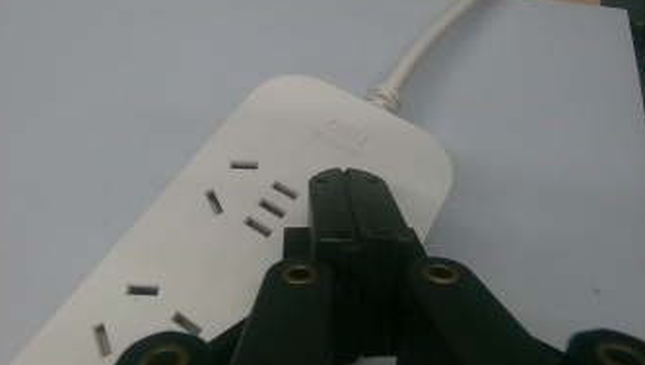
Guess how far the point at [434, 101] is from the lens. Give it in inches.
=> 6.9 inches
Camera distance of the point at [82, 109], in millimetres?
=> 164 millimetres
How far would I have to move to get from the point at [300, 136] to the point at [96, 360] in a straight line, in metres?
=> 0.078 metres
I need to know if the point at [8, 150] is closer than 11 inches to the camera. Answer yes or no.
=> Yes
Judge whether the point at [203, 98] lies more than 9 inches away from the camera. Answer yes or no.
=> No
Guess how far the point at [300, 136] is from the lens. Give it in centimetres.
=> 12.7 centimetres
